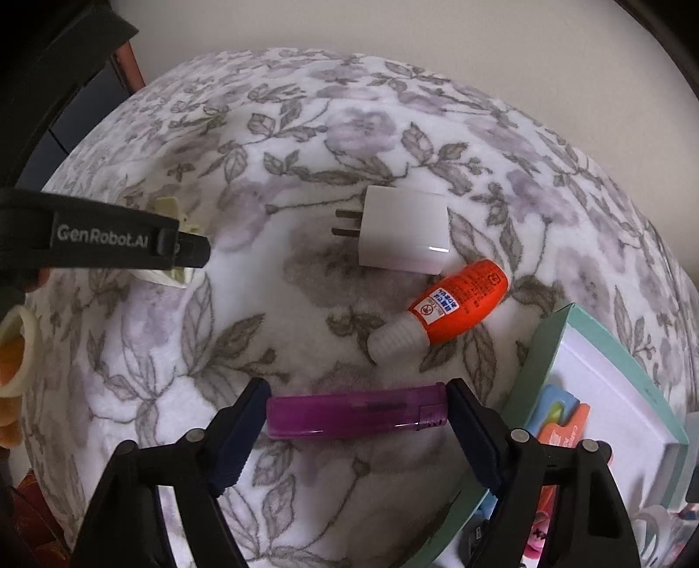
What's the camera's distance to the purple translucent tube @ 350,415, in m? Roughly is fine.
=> I'd say 0.10 meters.
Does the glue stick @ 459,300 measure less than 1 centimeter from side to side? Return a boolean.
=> false
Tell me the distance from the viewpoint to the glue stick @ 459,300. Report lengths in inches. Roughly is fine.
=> Around 4 inches.
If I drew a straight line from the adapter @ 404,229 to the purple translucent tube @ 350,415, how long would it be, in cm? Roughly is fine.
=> Straight line: 8 centimeters.
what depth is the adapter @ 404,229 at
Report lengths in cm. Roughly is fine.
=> That's 12 centimeters.
